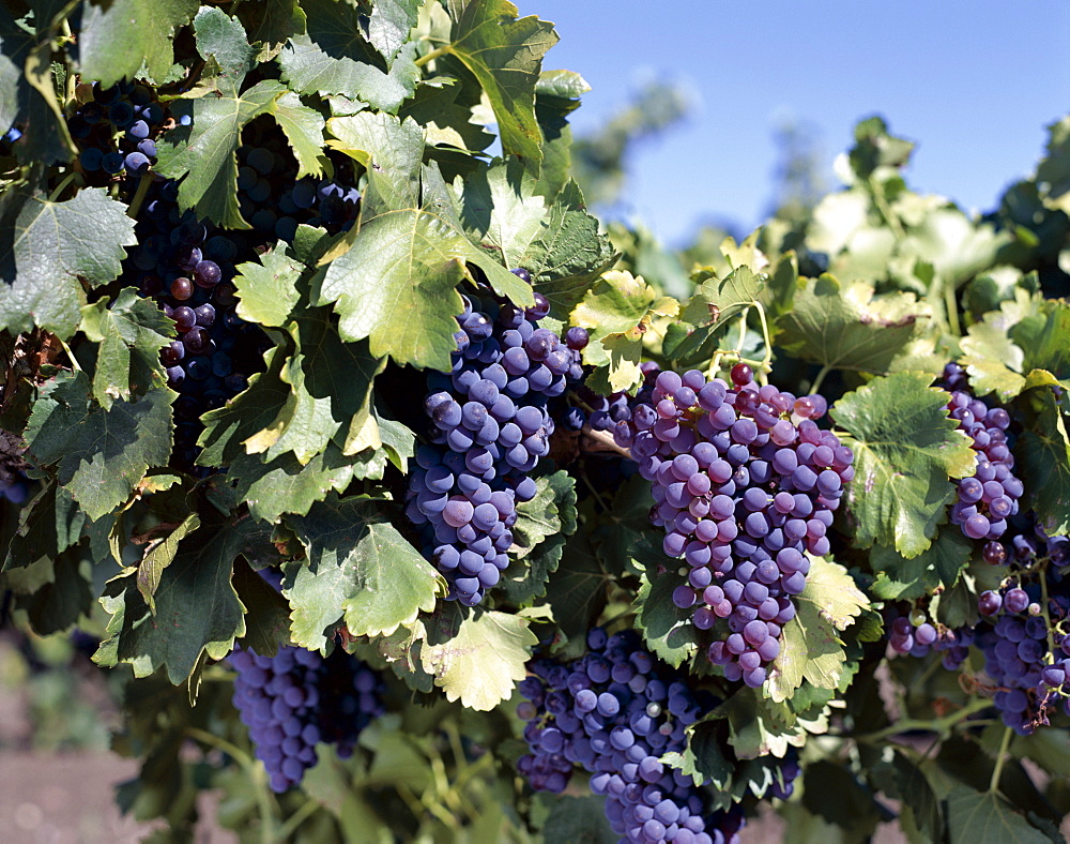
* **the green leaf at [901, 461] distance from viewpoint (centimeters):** 56.1
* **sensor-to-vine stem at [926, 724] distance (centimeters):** 75.5
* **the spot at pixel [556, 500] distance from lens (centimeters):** 55.1
